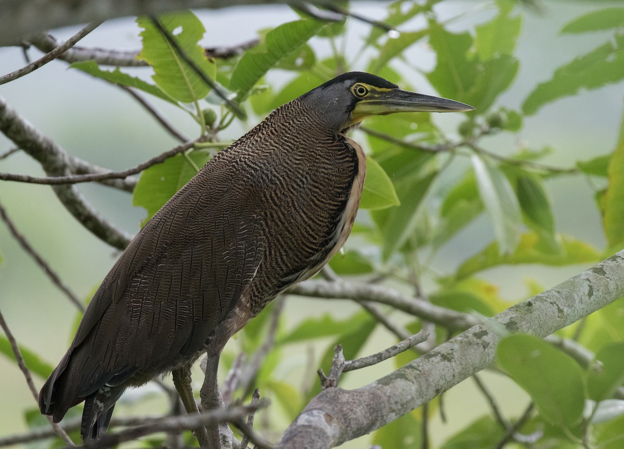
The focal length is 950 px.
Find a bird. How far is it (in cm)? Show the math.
Location: (225, 246)
Edges: (54, 418), (394, 84)
Size in the image = sqrt((394 - 54)**2 + (418 - 84)**2) = 477 px
Actual size ~ 41.0 cm
Distance from the camera = focal length * actual size / size in the image = 950 * 41.0 / 477 = 81.7 cm
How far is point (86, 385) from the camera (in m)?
0.80
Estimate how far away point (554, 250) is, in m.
1.12
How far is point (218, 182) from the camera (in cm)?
83.0
